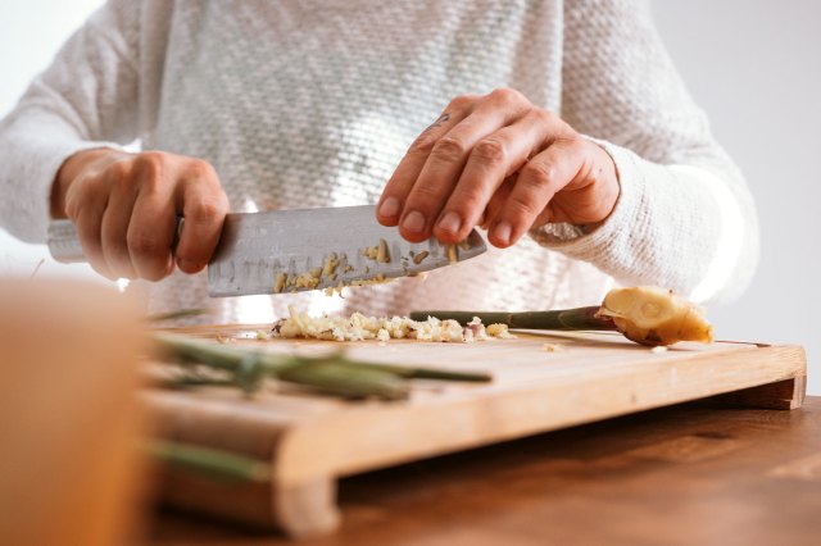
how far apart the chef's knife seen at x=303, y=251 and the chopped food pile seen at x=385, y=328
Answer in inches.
Approximately 3.2 in

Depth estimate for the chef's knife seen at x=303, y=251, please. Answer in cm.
Approximately 95.5 cm

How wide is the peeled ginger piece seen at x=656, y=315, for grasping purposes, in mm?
Approximately 36 mm

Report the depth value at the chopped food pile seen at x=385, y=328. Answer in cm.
Approximately 92.6 cm

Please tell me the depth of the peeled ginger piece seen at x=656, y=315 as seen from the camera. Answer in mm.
Approximately 873 mm

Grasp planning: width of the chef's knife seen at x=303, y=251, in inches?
Approximately 2.1 in

